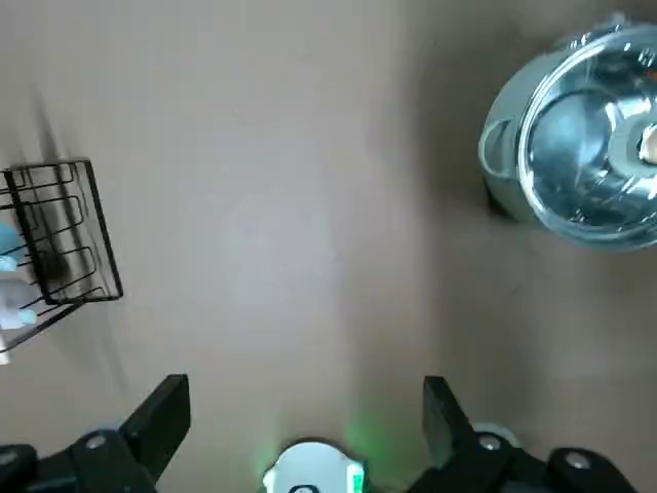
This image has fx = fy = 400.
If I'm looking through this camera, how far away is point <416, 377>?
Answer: roughly 69 cm
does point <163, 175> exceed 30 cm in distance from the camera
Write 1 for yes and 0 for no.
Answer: 1
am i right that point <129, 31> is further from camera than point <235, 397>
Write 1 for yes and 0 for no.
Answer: 0
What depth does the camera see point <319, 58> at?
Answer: roughly 56 cm
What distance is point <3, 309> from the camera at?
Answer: roughly 52 cm
